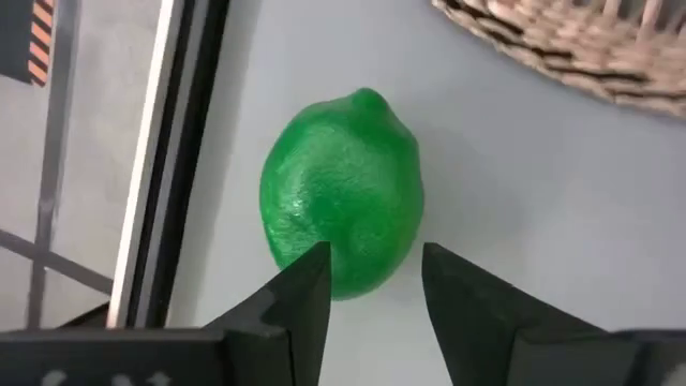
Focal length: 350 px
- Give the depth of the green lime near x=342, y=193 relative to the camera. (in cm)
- approx. 12.0 cm
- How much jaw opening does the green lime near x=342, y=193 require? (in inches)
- approx. 2.5 in
